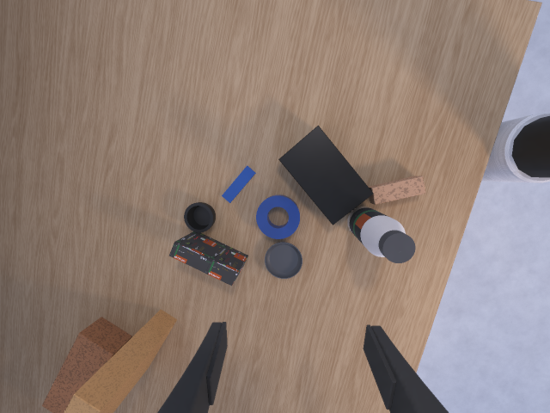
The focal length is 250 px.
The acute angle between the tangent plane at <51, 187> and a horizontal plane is 0 deg.
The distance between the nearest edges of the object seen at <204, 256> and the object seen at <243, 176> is 6.5 centimeters.
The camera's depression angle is 81 deg.
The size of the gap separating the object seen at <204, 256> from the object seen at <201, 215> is 0.5 centimeters.
